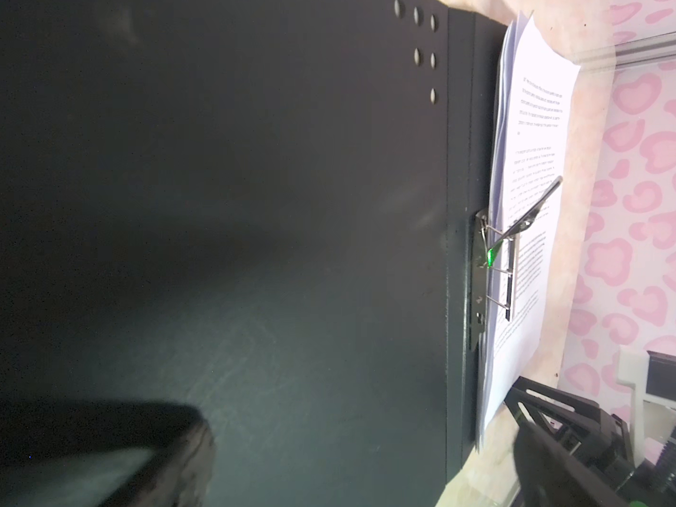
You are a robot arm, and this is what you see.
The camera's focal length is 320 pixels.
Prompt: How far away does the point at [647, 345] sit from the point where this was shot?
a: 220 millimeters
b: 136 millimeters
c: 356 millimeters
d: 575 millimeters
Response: d

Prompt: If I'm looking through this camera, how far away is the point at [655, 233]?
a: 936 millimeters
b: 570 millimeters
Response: b

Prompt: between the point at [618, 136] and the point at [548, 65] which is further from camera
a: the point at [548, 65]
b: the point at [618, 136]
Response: b

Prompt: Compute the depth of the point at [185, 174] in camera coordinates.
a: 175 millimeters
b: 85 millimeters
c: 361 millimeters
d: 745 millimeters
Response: b

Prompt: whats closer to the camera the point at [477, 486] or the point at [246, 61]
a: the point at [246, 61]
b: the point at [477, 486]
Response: a

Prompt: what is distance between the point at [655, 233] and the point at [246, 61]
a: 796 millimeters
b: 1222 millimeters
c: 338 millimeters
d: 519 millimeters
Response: a

